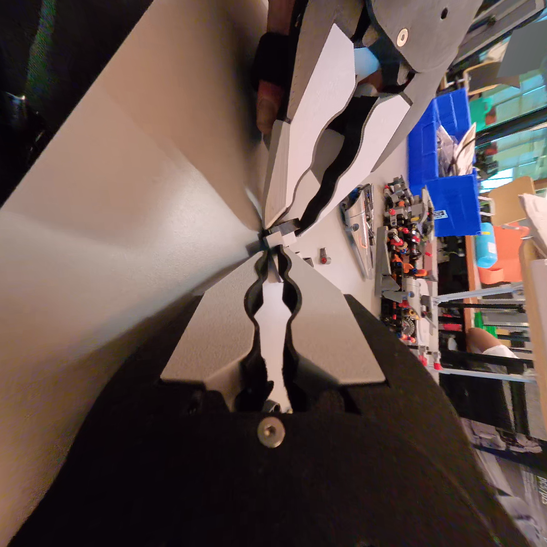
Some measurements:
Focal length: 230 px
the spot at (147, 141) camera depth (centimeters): 11
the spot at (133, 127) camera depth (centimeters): 10
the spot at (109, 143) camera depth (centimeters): 10
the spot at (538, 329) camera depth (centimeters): 32
